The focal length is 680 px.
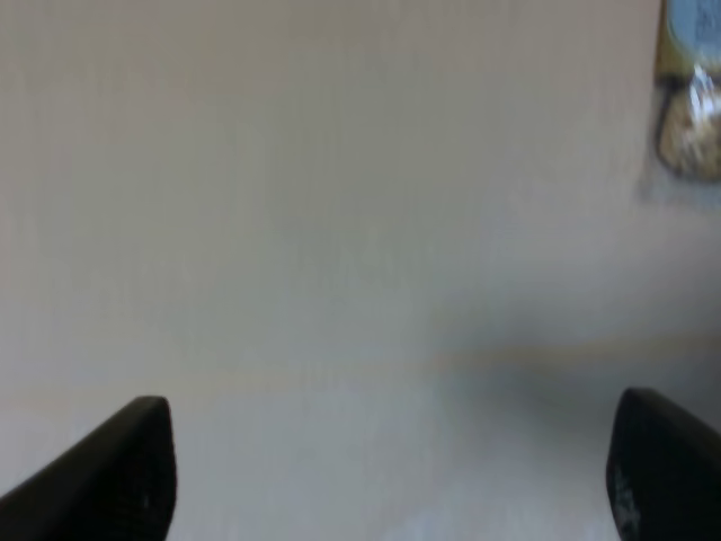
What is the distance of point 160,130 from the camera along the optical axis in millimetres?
287

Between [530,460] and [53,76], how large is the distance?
0.853ft

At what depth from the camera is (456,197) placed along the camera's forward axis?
0.29 meters

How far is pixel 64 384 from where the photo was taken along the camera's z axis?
0.976 ft

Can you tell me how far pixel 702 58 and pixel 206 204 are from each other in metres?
0.21

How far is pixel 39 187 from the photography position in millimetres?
288

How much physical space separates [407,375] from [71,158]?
0.555 ft

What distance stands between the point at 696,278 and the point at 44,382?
28.3 centimetres

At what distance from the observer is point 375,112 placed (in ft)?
0.94

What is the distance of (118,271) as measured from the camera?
29.3 centimetres

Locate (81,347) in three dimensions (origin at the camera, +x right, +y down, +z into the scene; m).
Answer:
(-0.123, 0.031, 0.296)

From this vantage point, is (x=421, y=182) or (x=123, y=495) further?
(x=421, y=182)

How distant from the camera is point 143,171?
0.29 meters

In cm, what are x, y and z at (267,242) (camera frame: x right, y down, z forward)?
(-4.3, -1.4, 29.2)

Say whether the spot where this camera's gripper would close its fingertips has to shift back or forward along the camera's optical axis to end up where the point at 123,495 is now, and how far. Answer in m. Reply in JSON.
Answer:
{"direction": "back", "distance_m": 0.023}

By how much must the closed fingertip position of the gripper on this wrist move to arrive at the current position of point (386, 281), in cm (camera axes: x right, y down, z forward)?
(0.5, -2.7, 17.1)

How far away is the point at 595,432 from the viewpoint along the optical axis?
30.3cm

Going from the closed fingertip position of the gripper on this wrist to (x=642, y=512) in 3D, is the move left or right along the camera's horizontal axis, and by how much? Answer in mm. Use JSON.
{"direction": "right", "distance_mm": 41}

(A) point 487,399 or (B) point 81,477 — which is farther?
(A) point 487,399

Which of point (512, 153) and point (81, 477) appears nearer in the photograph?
point (81, 477)

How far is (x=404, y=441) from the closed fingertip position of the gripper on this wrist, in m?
0.18

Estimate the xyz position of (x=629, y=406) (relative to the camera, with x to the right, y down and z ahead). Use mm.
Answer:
(44, 22, 115)

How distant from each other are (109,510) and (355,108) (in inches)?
8.58

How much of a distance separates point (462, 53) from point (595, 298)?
118 mm

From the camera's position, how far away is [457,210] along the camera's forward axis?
292 mm
